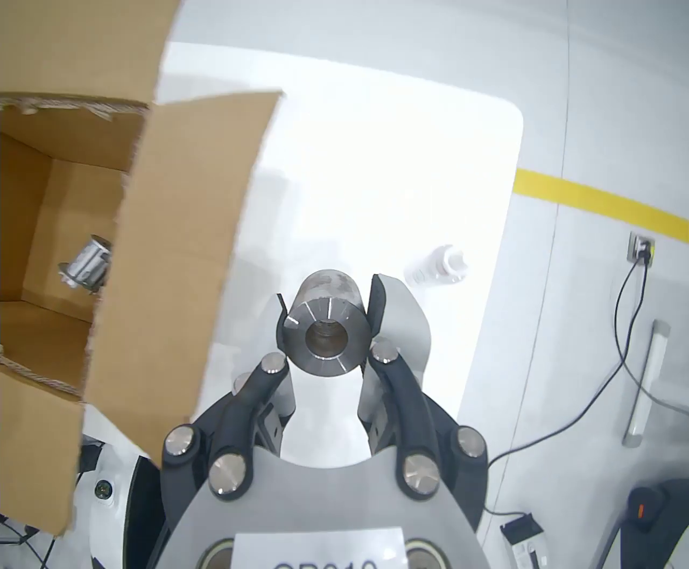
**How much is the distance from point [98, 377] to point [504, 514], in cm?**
~121.3 cm

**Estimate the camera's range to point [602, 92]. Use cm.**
I'd say 95.5 cm.

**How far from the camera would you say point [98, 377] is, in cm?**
Roughly 17.7 cm from the viewpoint.

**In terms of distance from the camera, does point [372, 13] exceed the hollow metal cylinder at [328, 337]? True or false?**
true

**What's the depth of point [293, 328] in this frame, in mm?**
Depth: 107 mm.

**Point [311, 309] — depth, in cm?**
Close to 10.5 cm.

